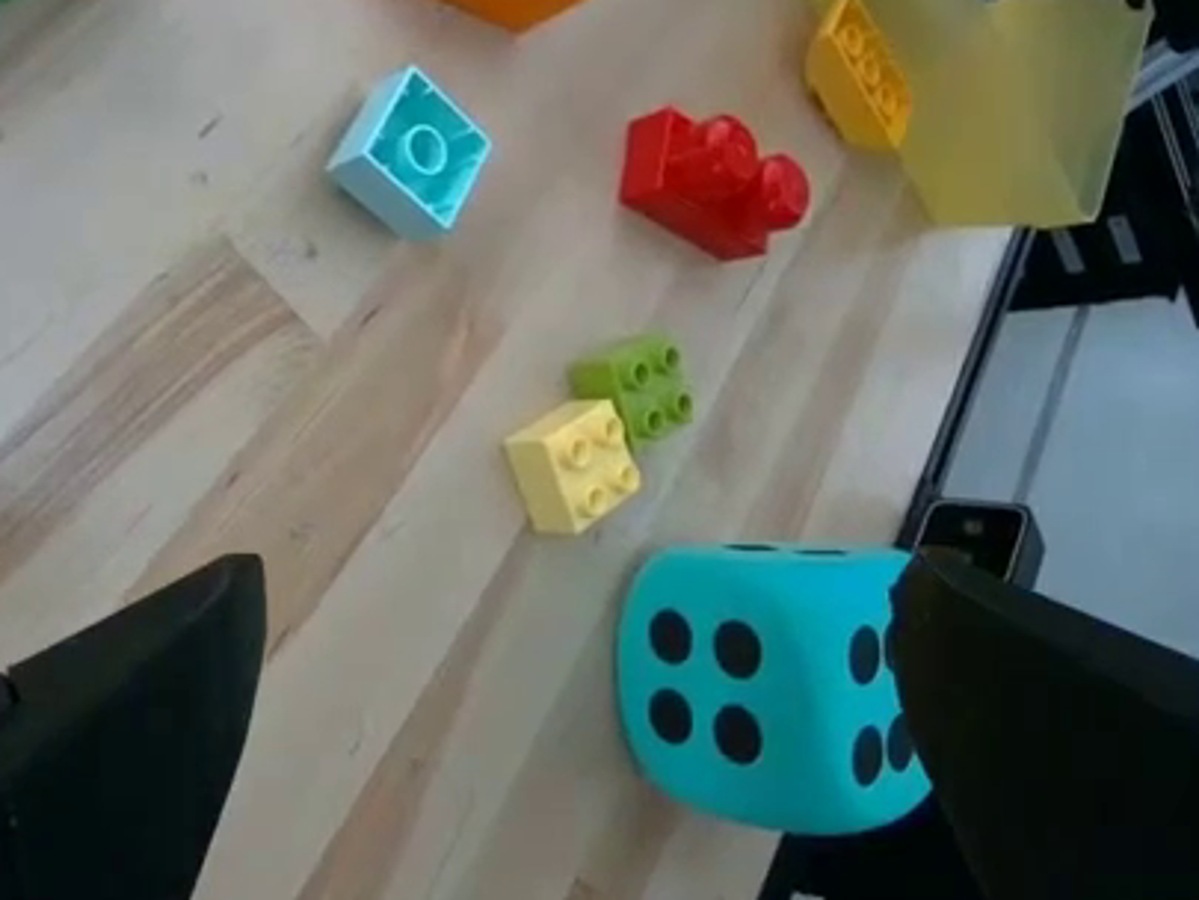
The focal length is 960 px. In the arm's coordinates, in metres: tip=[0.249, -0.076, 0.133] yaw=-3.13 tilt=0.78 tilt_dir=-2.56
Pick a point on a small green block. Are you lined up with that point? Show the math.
Small green block: pixel (635, 383)
Where the gripper would land if lowered vertically: (128, 524)
Error right in the picture ≈ 0.150 m
Error up in the picture ≈ 0.039 m
Picture right, in the arm's axes = (cos(yaw), sin(yaw)) = (cos(-3.13), sin(-3.13)) = (-1.000, -0.012)
Picture up, in the arm's axes = (-sin(yaw), cos(yaw)) = (0.012, -1.000)
Move = error right * picture right + error up * picture up = 0.150 * (-1.000, -0.012) + 0.039 * (0.012, -1.000) = (-0.150, -0.041) m
New position = tip + move = (0.249, -0.076) + (-0.150, -0.041) = (0.099, -0.117) m
Length of the move = sqrt((-0.150)^2 + (-0.041)^2) = 0.156 m
Lined up (within 0.02 m)? 0.156 >= 0.02, so no
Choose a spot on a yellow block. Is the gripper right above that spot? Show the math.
Yellow block: pixel (569, 460)
Where the gripper would land if lowered vertically: (128, 524)
Error right in the picture ≈ 0.122 m
Error up in the picture ≈ 0.015 m
Picture right, in the arm's axes = (cos(yaw), sin(yaw)) = (cos(-3.13), sin(-3.13)) = (-1.000, -0.012)
Picture up, in the arm's axes = (-sin(yaw), cos(yaw)) = (0.012, -1.000)
Move = error right * picture right + error up * picture up = 0.122 * (-1.000, -0.012) + 0.015 * (0.012, -1.000) = (-0.122, -0.016) m
New position = tip + move = (0.249, -0.076) + (-0.122, -0.016) = (0.127, -0.092) m
Length of the move = sqrt((-0.122)^2 + (-0.016)^2) = 0.123 m
Lined up (within 0.02 m)? 0.123 >= 0.02, so no
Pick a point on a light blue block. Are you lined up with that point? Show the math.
Light blue block: pixel (412, 149)
Where the gripper would land if lowered vertically: (128, 524)
Error right in the picture ≈ 0.071 m
Error up in the picture ≈ 0.100 m
Picture right, in the arm's axes = (cos(yaw), sin(yaw)) = (cos(-3.13), sin(-3.13)) = (-1.000, -0.012)
Picture up, in the arm's axes = (-sin(yaw), cos(yaw)) = (0.012, -1.000)
Move = error right * picture right + error up * picture up = 0.071 * (-1.000, -0.012) + 0.100 * (0.012, -1.000) = (-0.070, -0.101) m
New position = tip + move = (0.249, -0.076) + (-0.070, -0.101) = (0.179, -0.177) m
Length of the move = sqrt((-0.070)^2 + (-0.101)^2) = 0.123 m
Lined up (within 0.02 m)? 0.123 >= 0.02, so no
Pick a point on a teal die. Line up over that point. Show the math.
Teal die: pixel (774, 685)
Where the gripper would land if lowered vertically: (128, 524)
Error right in the picture ≈ 0.160 m
Error up in the picture ≈ -0.050 m
Picture right, in the arm's axes = (cos(yaw), sin(yaw)) = (cos(-3.13), sin(-3.13)) = (-1.000, -0.012)
Picture up, in the arm's axes = (-sin(yaw), cos(yaw)) = (0.012, -1.000)
Move = error right * picture right + error up * picture up = 0.160 * (-1.000, -0.012) + (-0.050) * (0.012, -1.000) = (-0.161, 0.048) m
New position = tip + move = (0.249, -0.076) + (-0.161, 0.048) = (0.088, -0.028) m
Length of the move = sqrt((-0.161)^2 + 0.048^2) = 0.168 m
Lined up to begin with (within 0.02 m)? 0.168 >= 0.02, so no
